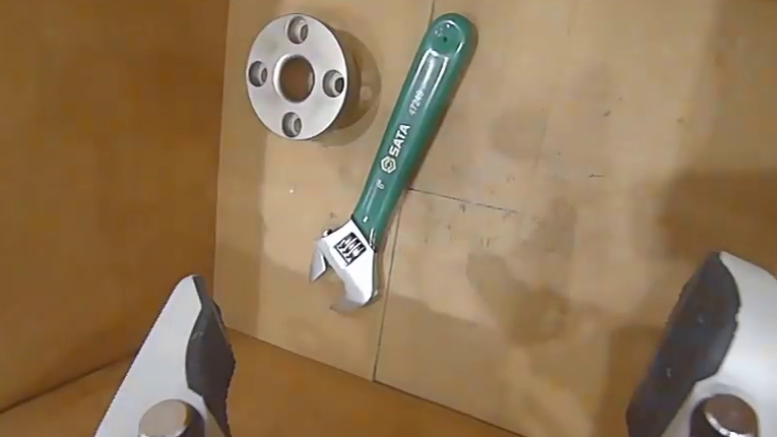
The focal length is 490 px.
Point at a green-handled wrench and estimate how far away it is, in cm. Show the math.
Position in the image: (351, 247)
Edge pixels: (342, 278), (447, 14)
Apparent span = √((447 − 342)² + (278 − 14)²) = 284 px
Physical span ≈ 13.4 cm
Distance = focal length × physical span ÷ apparent span = 490 × 13.4 ÷ 284 = 23.1 cm
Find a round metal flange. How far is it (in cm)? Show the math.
Position in the image: (298, 68)
Edge pixels: (270, 22), (324, 130)
Apparent span = √((324 − 270)² + (130 − 22)²) = 121 px
Physical span ≈ 5.5 cm
Distance = focal length × physical span ÷ apparent span = 490 × 5.5 ÷ 121 = 22.3 cm
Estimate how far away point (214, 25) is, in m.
0.25
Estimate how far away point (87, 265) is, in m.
0.23
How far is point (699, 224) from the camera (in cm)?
20.1
